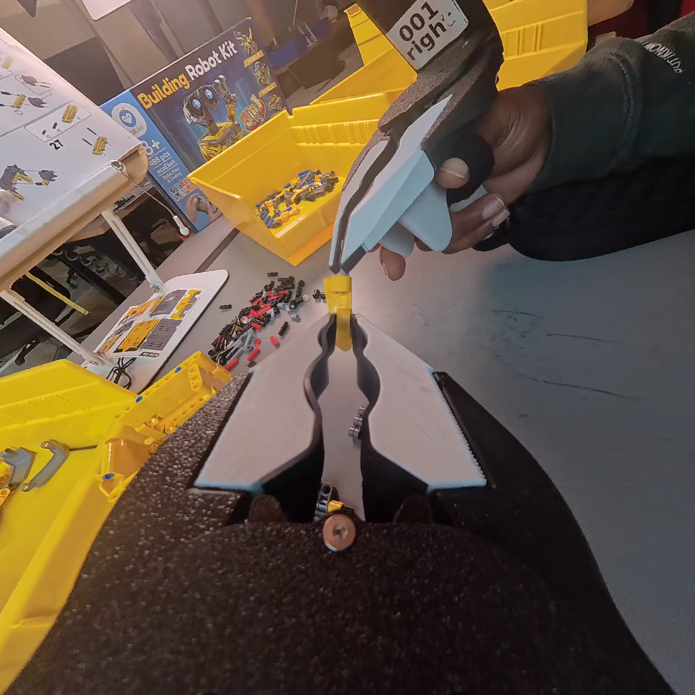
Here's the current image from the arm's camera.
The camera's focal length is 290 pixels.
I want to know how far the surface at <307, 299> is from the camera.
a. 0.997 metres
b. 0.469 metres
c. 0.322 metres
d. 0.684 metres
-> c
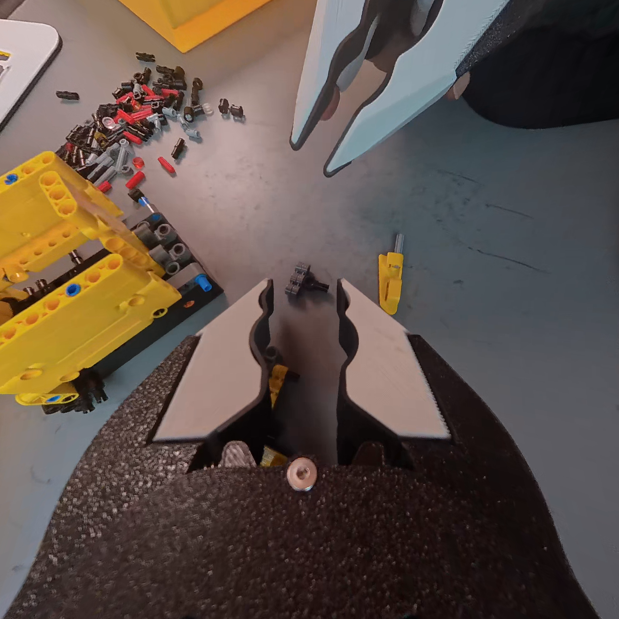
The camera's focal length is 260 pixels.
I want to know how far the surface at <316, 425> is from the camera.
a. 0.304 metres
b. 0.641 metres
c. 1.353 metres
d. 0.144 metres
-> d
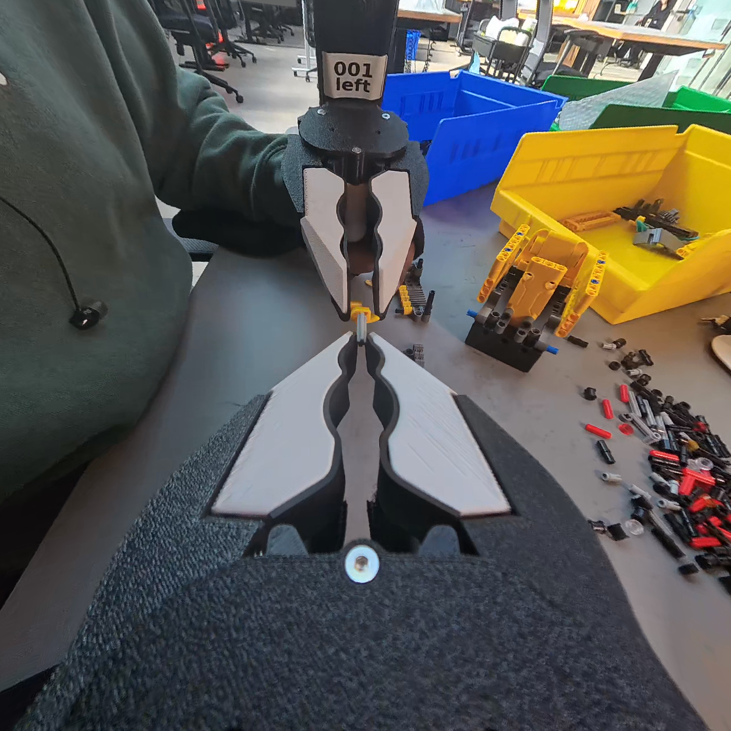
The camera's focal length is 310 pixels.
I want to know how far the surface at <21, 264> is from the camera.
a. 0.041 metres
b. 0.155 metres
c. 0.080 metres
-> b
